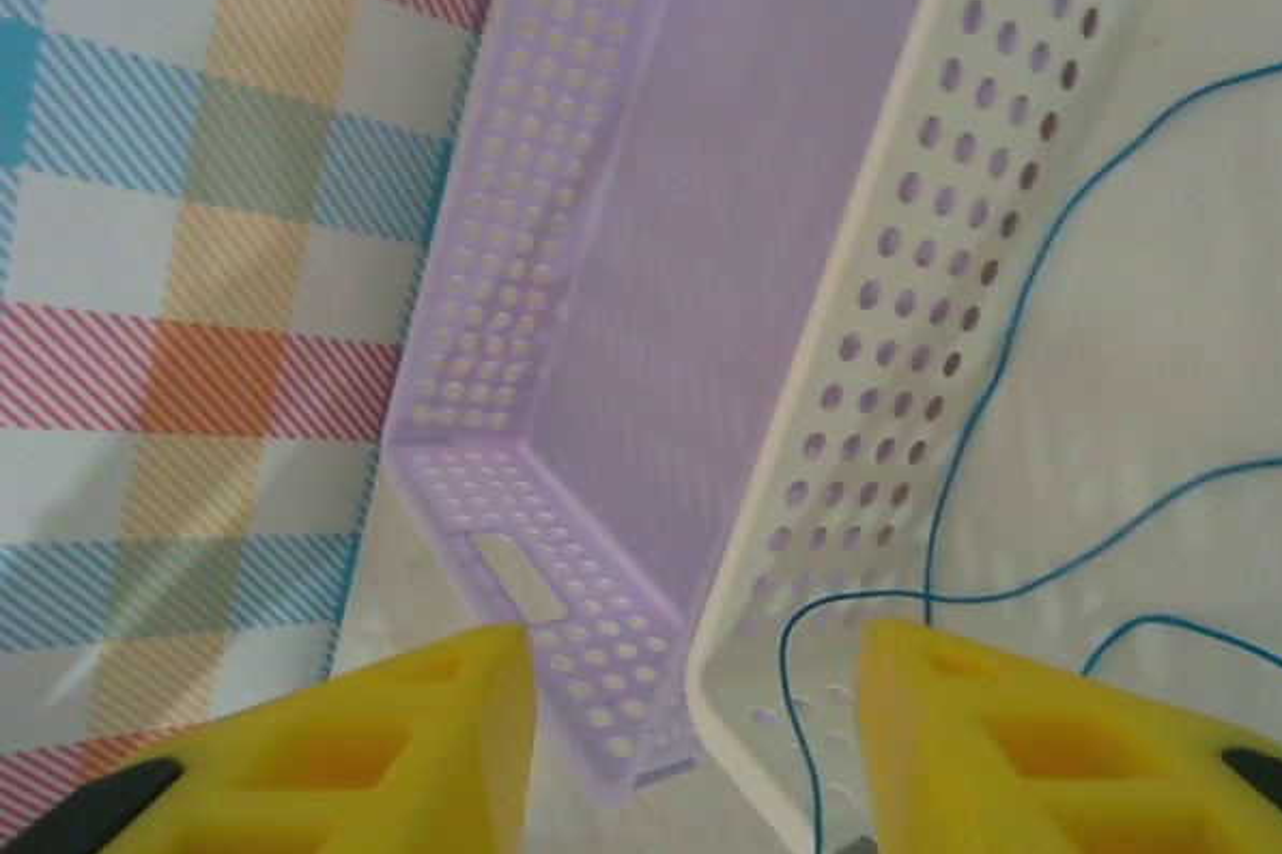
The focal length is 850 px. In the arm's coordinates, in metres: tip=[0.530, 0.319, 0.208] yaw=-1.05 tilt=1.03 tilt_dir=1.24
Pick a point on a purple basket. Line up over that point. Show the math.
Purple basket: at (646, 259)
Spot straight below the gripper: (1227, 597)
Offset right in the picture ≈ -0.233 m
Offset up in the picture ≈ 0.154 m
Picture right, in the arm's axes = (cos(yaw), sin(yaw)) = (cos(-1.05), sin(-1.05)) = (0.498, -0.867)
Picture up, in the arm's axes = (-sin(yaw), cos(yaw)) = (0.867, 0.498)
Move = offset right × picture right + offset up × picture up = -0.233 × (0.498, -0.867) + 0.154 × (0.867, 0.498) = (0.017, 0.279) m
New position = tip + move = (0.530, 0.319) + (0.017, 0.279) = (0.547, 0.598) m
Distance to move = √(0.017² + 0.279²) = 0.280 m
Lined up already (within 0.02 m)? 0.280 ≥ 0.02, so no
